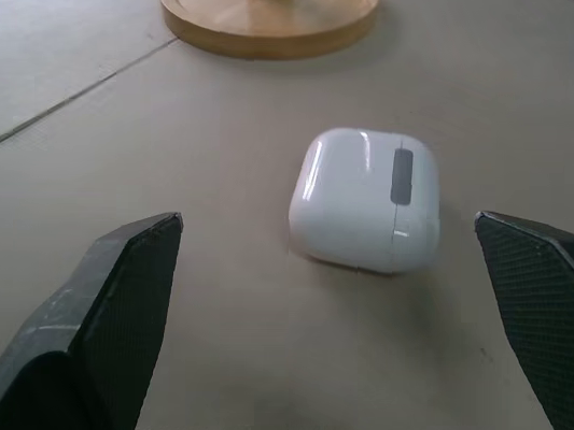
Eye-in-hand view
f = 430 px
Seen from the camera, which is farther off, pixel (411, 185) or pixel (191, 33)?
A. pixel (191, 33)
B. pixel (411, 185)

A.

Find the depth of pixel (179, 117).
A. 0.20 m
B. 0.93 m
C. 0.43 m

A.

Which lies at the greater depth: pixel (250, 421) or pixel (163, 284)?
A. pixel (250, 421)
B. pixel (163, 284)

A.

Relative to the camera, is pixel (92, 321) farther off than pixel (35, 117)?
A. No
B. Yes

A.

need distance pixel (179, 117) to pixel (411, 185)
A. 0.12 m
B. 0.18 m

A.

